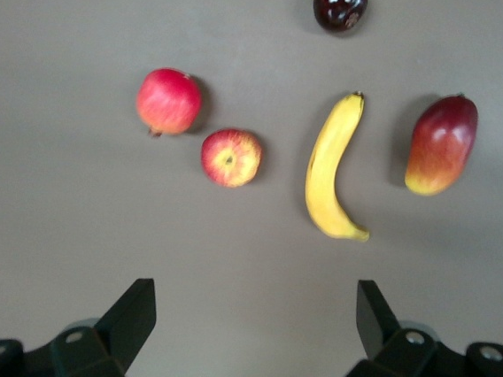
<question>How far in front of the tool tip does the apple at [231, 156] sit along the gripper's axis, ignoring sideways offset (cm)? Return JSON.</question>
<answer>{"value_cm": 24.7}</answer>
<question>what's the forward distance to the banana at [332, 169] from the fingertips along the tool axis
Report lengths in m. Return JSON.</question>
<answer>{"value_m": 0.262}</answer>
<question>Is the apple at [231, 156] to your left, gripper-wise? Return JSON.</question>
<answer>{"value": true}</answer>
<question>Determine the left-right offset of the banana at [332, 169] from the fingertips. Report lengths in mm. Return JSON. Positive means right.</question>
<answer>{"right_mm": 77}</answer>
